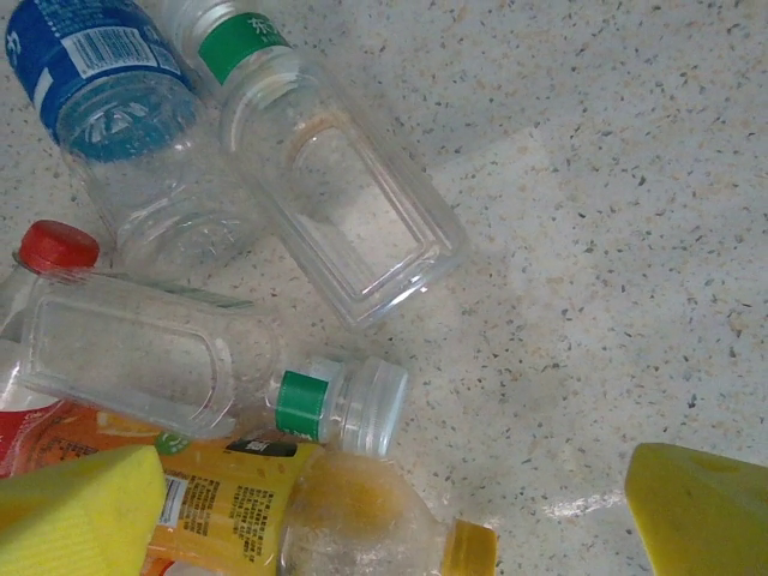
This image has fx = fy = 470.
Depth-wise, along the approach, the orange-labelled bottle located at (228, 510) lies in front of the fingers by 2.2 inches.
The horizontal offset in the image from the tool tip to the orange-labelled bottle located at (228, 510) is 2.5 inches left.
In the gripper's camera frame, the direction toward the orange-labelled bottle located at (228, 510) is down.
